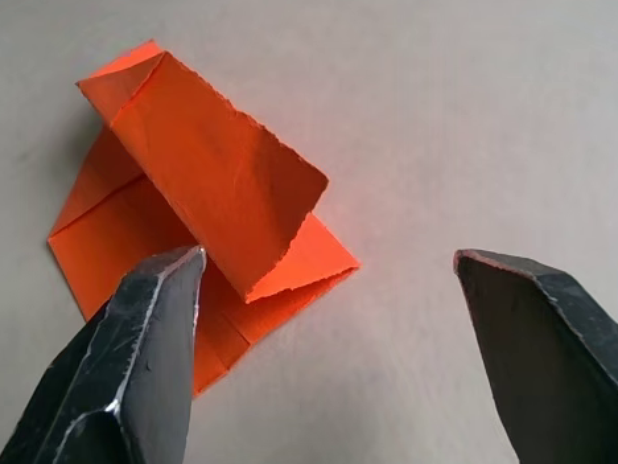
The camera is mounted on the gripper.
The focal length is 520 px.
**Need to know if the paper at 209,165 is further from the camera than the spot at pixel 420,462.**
yep

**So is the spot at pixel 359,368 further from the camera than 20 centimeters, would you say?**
nope

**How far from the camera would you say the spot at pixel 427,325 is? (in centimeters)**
Seen from the camera, the spot at pixel 427,325 lies at a depth of 13.5 centimeters.

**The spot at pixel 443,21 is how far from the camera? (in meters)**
From the viewpoint of this photo, the spot at pixel 443,21 is 0.195 meters away.

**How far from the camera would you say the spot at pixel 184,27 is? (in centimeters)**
The spot at pixel 184,27 appears at a camera distance of 22.0 centimeters.

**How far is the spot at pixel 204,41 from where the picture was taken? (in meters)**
From where the picture was taken, the spot at pixel 204,41 is about 0.213 meters away.

